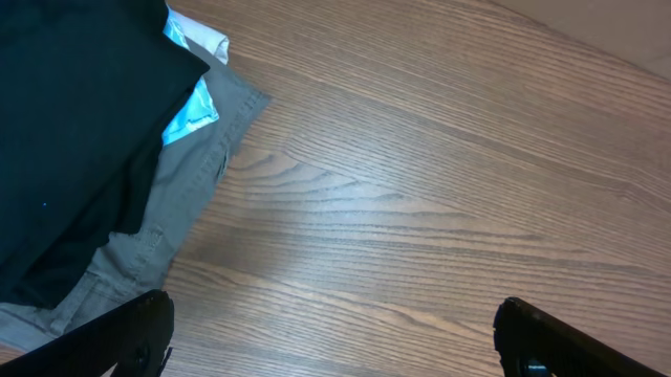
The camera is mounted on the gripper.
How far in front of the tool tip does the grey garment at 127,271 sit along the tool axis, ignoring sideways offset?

13.6 centimeters

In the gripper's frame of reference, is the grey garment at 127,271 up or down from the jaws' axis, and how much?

down by 10.0 centimeters

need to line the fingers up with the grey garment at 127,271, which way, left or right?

left

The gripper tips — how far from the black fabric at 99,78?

21.3 centimeters

